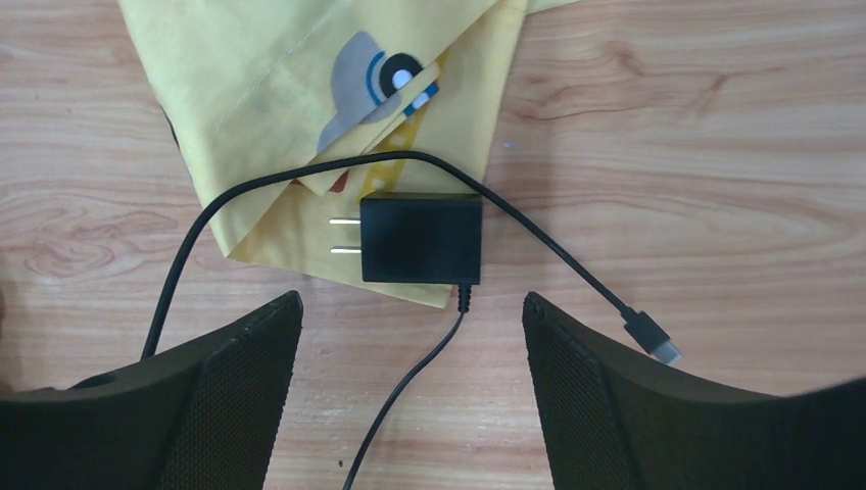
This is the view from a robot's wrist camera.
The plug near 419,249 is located 1.3 inches from the end effector's fingertips.
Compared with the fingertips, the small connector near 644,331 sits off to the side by 3.6 inches right.
